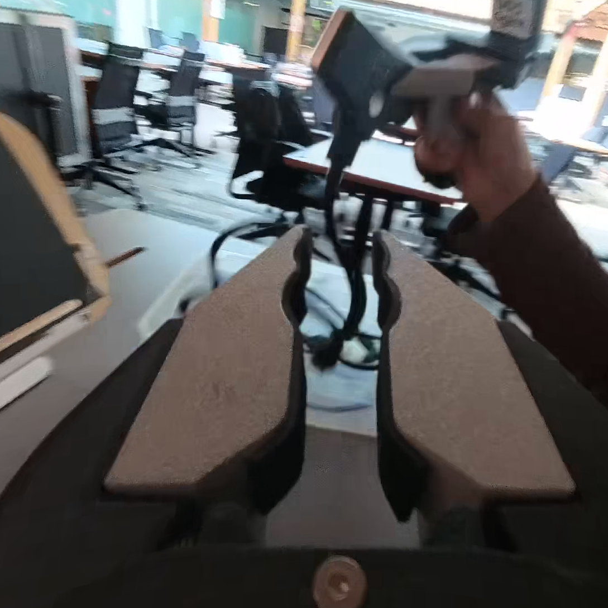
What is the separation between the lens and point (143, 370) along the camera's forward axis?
0.086 m

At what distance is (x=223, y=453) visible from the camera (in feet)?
0.233

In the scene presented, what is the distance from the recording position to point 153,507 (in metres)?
0.066

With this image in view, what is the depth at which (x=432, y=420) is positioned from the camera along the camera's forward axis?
73mm

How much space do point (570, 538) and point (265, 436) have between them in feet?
0.145

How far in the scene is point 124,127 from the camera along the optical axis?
9.722ft

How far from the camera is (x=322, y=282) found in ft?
2.511

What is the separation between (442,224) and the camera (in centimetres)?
210.3

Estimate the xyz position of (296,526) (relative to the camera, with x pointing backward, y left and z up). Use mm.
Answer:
(-421, 4, -197)

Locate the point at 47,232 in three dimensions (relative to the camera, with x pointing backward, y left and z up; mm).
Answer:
(-482, 259, 76)

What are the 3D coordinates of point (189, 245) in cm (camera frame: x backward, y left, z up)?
(-90.7, 22.1, 12.0)

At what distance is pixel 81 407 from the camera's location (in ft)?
0.264

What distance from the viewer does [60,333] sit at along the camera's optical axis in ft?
1.523
